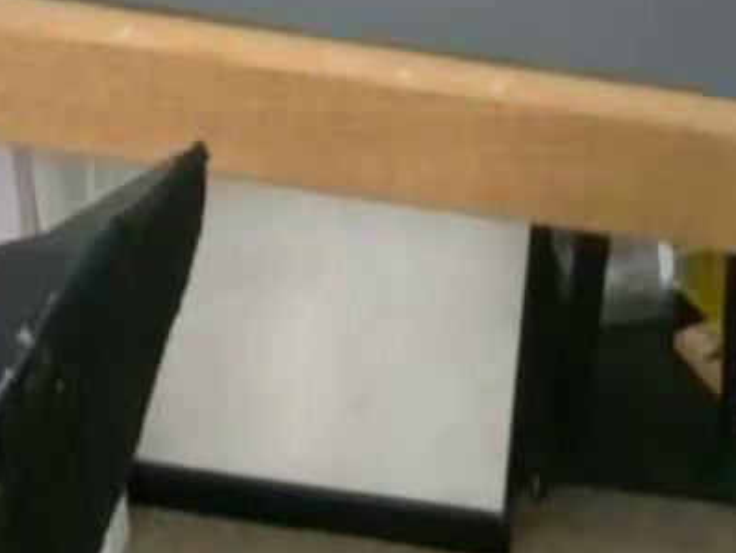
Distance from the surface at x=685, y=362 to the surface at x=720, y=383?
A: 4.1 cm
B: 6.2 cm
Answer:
B: 6.2 cm
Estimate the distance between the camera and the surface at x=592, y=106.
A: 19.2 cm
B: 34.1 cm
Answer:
A: 19.2 cm
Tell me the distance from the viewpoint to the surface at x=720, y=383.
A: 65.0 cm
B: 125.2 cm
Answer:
B: 125.2 cm
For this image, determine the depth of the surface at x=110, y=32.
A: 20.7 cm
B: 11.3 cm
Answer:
A: 20.7 cm
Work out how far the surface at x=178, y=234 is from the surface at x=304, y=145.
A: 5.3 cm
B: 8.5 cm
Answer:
B: 8.5 cm
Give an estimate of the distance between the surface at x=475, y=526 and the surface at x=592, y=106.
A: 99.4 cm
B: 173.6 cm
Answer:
A: 99.4 cm
